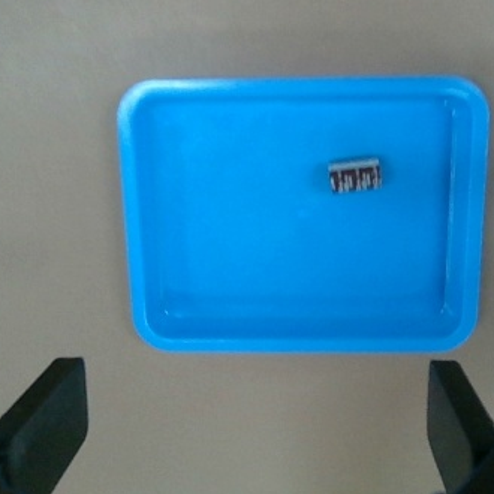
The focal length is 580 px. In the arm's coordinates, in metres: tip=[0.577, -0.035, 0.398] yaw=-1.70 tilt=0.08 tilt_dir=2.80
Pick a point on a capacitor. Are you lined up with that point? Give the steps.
Capacitor: at (357, 175)
Where the gripper would land: (289, 171)
Error right in the picture ≈ 0.063 m
Error up in the picture ≈ -0.001 m
Picture right, in the arm's axes = (cos(yaw), sin(yaw)) = (cos(-1.70), sin(-1.70)) = (-0.129, -0.992)
Picture up, in the arm's axes = (-sin(yaw), cos(yaw)) = (0.992, -0.129)
Move = error right · picture right + error up · picture up = 0.063 · (-0.129, -0.992) + (-0.001) · (0.992, -0.129) = (-0.009, -0.062) m
New position = tip + move = (0.577, -0.035) + (-0.009, -0.062) = (0.568, -0.097) m
Length of the move = √((-0.009)² + (-0.062)²) = 0.063 m
Lined up (within 0.02 m)? 0.063 ≥ 0.02, so no
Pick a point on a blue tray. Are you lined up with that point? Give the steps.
Blue tray: at (171, 259)
Where the gripper would land: (289, 171)
Error right in the picture ≈ -0.119 m
Error up in the picture ≈ -0.087 m
Picture right, in the arm's axes = (cos(yaw), sin(yaw)) = (cos(-1.70), sin(-1.70)) = (-0.129, -0.992)
Picture up, in the arm's axes = (-sin(yaw), cos(yaw)) = (0.992, -0.129)
Move = error right · picture right + error up · picture up = -0.119 · (-0.129, -0.992) + (-0.087) · (0.992, -0.129) = (-0.071, 0.129) m
New position = tip + move = (0.577, -0.035) + (-0.071, 0.129) = (0.506, 0.094) m
Length of the move = √((-0.071)² + 0.129²) = 0.147 m
Lined up (within 0.02 m)? 0.147 ≥ 0.02, so no
